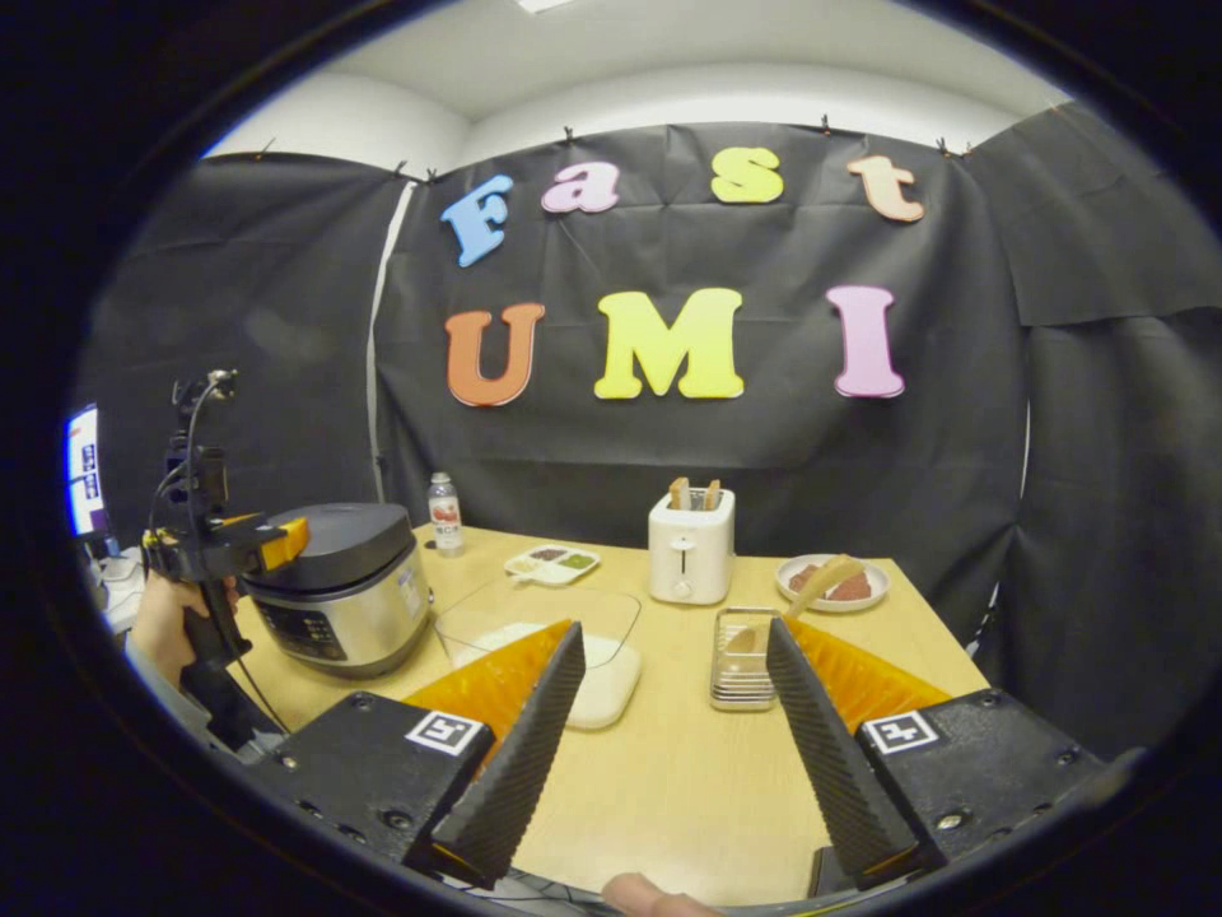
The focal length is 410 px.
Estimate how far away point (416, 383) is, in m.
1.032
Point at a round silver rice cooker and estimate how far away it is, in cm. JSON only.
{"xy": [341, 603], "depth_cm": 30.1}
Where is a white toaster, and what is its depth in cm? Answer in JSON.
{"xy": [693, 533], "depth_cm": 60.6}
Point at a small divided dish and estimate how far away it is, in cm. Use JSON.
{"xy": [550, 564], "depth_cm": 76.7}
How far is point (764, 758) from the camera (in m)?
0.282
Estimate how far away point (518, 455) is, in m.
1.018
